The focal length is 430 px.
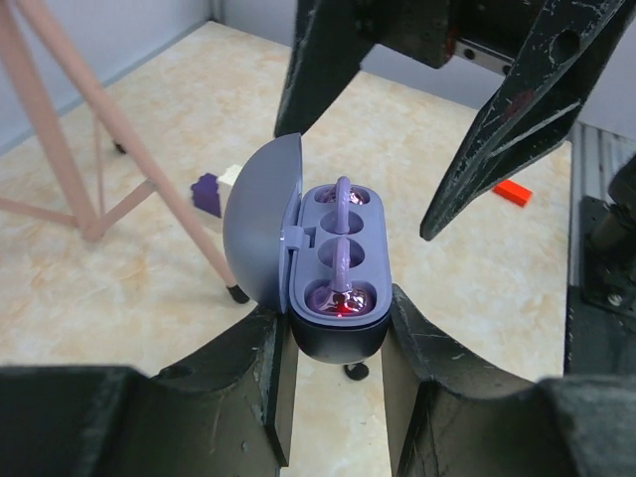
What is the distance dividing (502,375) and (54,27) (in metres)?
0.33

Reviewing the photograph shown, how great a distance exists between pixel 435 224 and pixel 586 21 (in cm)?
7.9

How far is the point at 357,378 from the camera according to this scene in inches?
15.96

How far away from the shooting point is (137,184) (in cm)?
54.4

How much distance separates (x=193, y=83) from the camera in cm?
69.7

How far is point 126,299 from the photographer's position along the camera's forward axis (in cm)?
44.0

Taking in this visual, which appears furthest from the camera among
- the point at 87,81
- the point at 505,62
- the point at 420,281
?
the point at 420,281

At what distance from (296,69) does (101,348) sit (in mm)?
341

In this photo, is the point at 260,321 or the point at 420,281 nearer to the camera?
the point at 260,321

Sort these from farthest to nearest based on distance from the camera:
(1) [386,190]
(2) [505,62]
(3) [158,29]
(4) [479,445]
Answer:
1. (3) [158,29]
2. (1) [386,190]
3. (2) [505,62]
4. (4) [479,445]

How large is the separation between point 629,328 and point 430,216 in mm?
453

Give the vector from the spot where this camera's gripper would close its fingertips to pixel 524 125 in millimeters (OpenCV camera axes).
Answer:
(71, -62, 9)

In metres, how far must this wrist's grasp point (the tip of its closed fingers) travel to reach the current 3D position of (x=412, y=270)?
0.37

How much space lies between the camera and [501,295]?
1.604 ft

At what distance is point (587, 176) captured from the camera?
2.136 ft

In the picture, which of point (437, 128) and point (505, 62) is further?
point (437, 128)

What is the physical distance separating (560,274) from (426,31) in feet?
1.43

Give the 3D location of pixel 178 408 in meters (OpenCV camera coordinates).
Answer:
(-0.013, 0.016, 0.042)

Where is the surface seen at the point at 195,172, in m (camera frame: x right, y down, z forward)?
(-0.159, -0.086, 0.566)

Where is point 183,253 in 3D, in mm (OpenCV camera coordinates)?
(-148, 17, 482)

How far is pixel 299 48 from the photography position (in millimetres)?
180

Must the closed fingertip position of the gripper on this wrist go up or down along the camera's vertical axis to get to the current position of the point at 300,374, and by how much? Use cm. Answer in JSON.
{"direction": "down", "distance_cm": 10.9}

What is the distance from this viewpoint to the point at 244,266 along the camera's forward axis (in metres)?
0.10

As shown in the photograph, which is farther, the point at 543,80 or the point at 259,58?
the point at 259,58

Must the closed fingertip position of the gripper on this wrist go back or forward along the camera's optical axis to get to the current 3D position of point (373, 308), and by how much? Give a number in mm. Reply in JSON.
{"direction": "back", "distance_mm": 40}

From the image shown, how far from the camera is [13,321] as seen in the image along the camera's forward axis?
0.41m

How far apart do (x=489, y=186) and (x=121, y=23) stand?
712 millimetres
